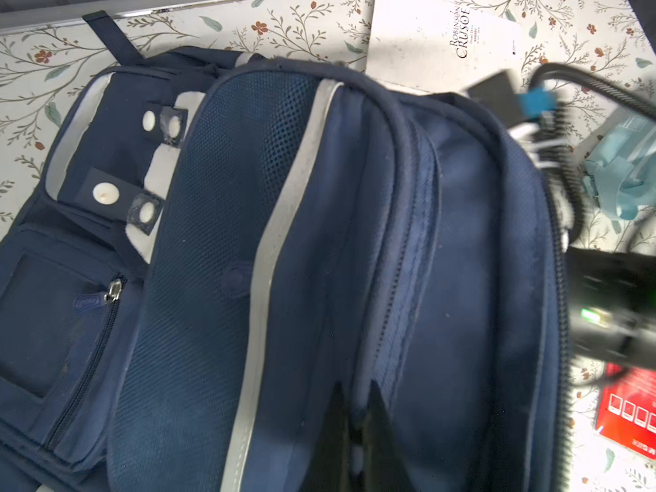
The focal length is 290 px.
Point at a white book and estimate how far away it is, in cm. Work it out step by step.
Location: (438, 45)
Edges: (371, 31), (505, 69)
Size in the image = √((505 − 371)² + (69 − 31)²) = 139 px
Actual size ≈ 19.0 cm
Depth = focal length × actual size / size in the image = 290 × 19.0 / 139 = 39.6 cm
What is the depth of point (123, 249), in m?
0.246
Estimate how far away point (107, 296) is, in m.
0.242
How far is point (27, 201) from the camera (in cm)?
29.0
